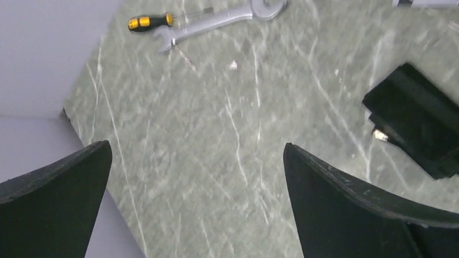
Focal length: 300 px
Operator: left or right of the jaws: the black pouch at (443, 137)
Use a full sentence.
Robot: To grasp the black pouch at (443, 137), the jaws have to slide right.
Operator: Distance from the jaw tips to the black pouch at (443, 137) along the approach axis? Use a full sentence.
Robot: Ignoring sideways offset, the black pouch at (443, 137) is ahead of the fingertips along the approach axis by 0.080 meters.
